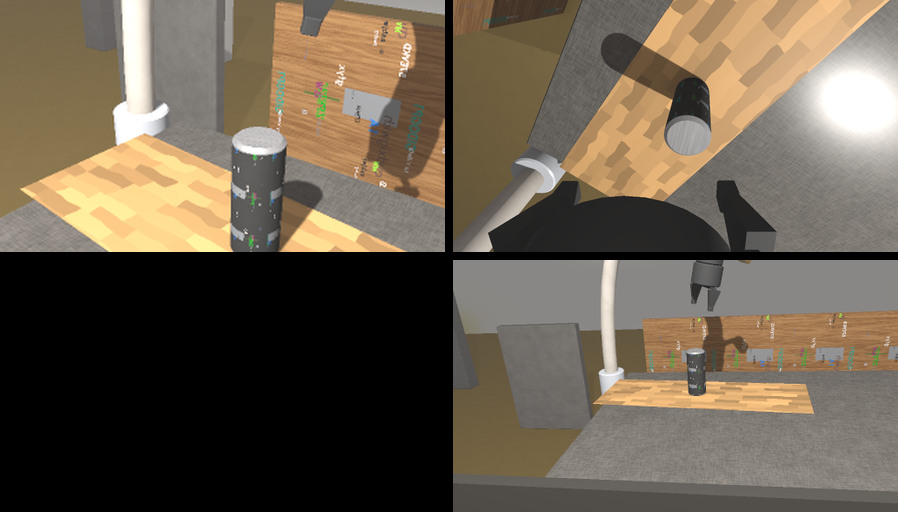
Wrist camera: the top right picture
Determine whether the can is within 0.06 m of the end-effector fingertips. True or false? False.
